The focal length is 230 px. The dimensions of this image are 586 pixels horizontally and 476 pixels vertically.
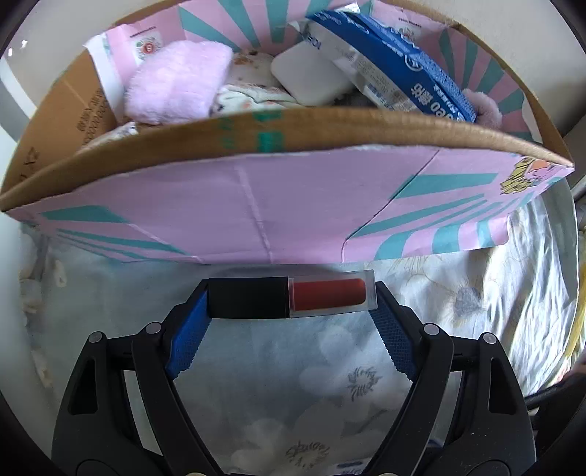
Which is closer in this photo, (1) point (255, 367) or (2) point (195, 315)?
(2) point (195, 315)

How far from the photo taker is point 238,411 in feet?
0.379

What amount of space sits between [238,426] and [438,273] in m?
0.179

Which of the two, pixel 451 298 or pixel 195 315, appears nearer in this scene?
pixel 195 315

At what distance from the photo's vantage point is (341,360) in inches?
4.83

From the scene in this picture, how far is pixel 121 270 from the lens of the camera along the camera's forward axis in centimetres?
15.0

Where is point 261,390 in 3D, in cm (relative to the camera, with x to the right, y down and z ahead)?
(-2.0, 10.0, 12.0)

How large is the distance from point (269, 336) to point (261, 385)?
35mm

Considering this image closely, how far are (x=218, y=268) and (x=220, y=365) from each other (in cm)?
6.6

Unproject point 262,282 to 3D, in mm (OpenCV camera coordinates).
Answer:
(-14, 22, 103)

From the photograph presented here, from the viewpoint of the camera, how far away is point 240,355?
5.05 inches

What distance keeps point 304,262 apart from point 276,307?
0.041 m

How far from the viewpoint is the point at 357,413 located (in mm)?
109

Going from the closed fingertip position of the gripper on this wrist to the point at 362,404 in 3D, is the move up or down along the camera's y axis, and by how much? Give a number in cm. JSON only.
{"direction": "down", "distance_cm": 7.4}

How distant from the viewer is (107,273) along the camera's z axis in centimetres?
15.0

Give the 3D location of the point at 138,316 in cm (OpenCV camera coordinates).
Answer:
(-12.0, 6.3, 13.7)

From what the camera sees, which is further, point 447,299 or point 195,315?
point 447,299

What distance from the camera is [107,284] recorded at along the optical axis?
0.147m

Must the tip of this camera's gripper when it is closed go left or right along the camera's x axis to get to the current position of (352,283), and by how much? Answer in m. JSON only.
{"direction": "right", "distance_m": 0.028}

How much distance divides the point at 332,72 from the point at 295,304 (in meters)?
0.152

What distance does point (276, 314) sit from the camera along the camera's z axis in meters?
0.099

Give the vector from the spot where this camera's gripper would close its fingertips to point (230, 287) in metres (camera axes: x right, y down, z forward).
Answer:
(-0.030, -0.010, -0.028)

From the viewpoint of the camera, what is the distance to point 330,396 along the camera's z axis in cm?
11.5

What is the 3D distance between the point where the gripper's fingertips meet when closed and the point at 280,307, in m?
0.032

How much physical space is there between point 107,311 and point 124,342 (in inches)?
5.06
